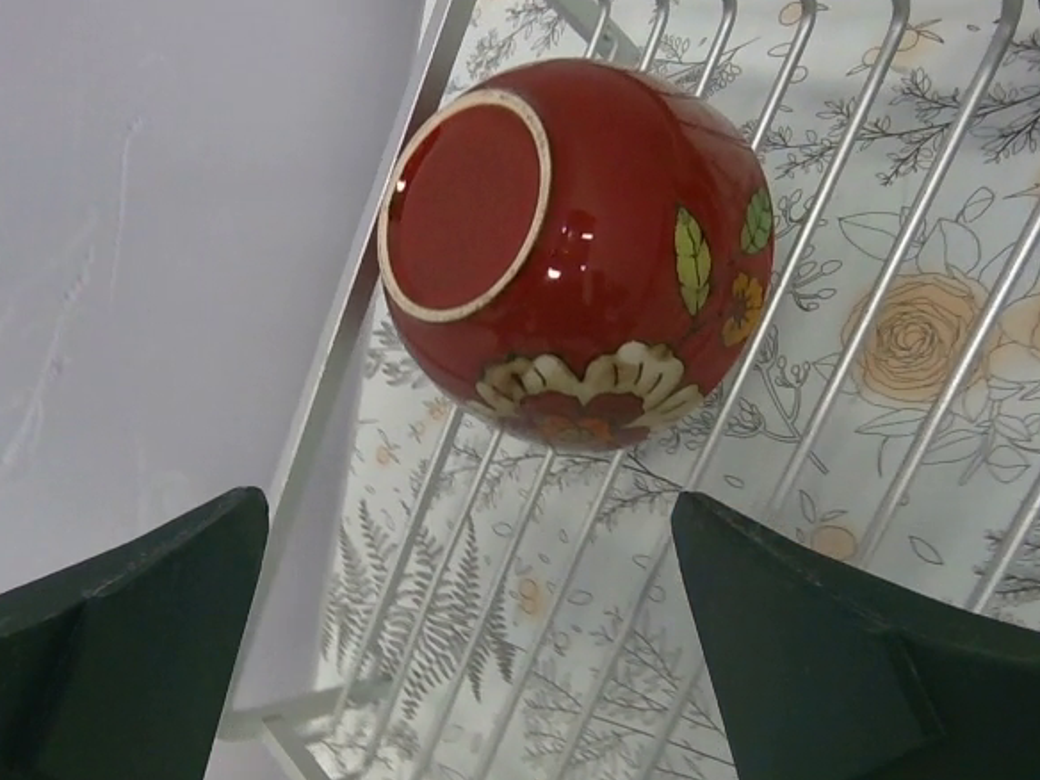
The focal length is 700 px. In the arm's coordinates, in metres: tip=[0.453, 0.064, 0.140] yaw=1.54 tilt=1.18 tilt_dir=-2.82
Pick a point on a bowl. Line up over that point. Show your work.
Bowl: pixel (579, 218)
Going straight down, the gripper lands at: (691, 521)
Offset right in the picture: about 0.020 m, ignoring height (the point only appears left of the landing spot because of the viewpoint)
Offset up in the picture: about 0.065 m
Picture right, in the arm's axes = (cos(yaw), sin(yaw)) = (cos(1.54), sin(1.54)) = (0.031, 1.000)
Picture up, in the arm's axes = (-sin(yaw), cos(yaw)) = (-1.000, 0.031)
Move = offset right * picture right + offset up * picture up = 0.020 * (0.031, 1.000) + 0.065 * (-1.000, 0.031) = (-0.064, 0.022) m
Target = tip + move = (0.453, 0.064) + (-0.064, 0.022) = (0.389, 0.086) m
Length of the move = sqrt((-0.064)^2 + 0.022^2) = 0.068 m
Lined up before moving (within 0.02 m)? 0.068 >= 0.02, so no
